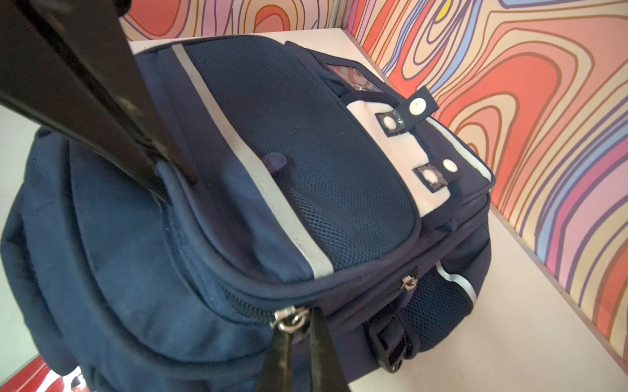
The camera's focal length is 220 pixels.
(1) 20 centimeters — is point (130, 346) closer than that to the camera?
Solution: yes
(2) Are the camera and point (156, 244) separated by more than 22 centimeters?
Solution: no
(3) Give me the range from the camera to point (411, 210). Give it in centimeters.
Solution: around 13.6 centimeters
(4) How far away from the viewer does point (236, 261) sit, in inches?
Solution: around 3.1 inches
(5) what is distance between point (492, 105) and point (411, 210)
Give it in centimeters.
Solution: around 34.7 centimeters
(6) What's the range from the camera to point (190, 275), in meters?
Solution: around 0.085 meters
